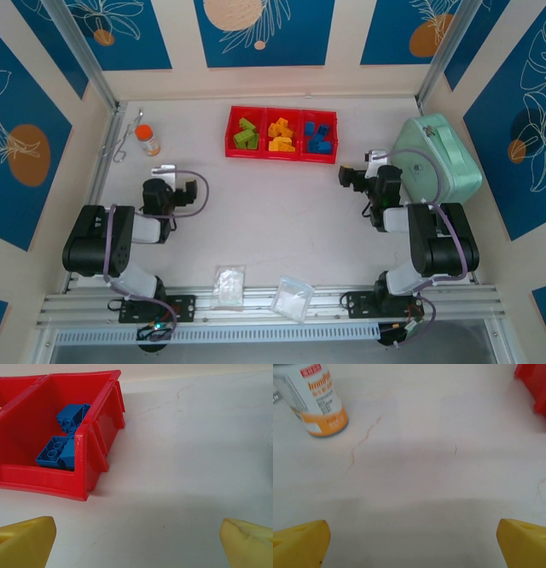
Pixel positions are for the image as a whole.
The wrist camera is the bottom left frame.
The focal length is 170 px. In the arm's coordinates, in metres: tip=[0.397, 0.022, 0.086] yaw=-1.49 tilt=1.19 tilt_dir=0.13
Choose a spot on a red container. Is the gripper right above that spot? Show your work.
Red container: pixel (51, 481)
Where the gripper would land: (147, 557)
Gap right in the picture: about -0.090 m
Gap up in the picture: about 0.059 m
Picture right, in the arm's axes = (cos(yaw), sin(yaw)) = (cos(-1.49), sin(-1.49)) = (0.081, -0.997)
Picture up, in the arm's axes = (-sin(yaw), cos(yaw)) = (0.997, 0.081)
Move = gap right * picture right + gap up * picture up = -0.090 * (0.081, -0.997) + 0.059 * (0.997, 0.081) = (0.052, 0.095) m
Goal = tip + move = (0.397, 0.022) + (0.052, 0.095) = (0.449, 0.117) m
Length of the move = sqrt(0.052^2 + 0.095^2) = 0.108 m
Lined up (within 0.02 m)? 0.108 >= 0.02, so no
